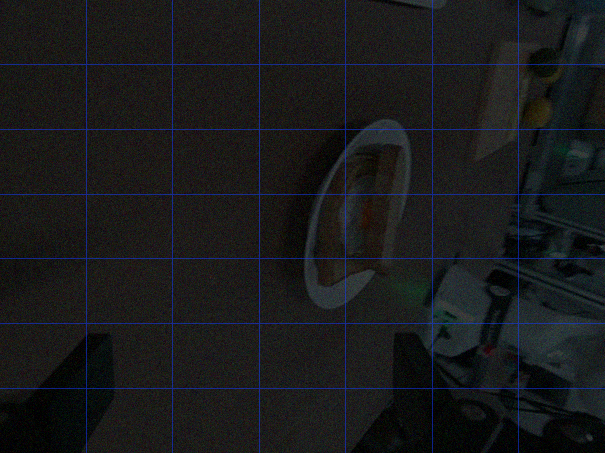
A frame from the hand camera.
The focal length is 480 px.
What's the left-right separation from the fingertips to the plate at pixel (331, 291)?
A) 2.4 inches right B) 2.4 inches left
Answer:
A
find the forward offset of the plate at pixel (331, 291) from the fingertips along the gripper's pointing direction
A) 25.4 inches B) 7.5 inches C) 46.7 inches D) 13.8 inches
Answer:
D
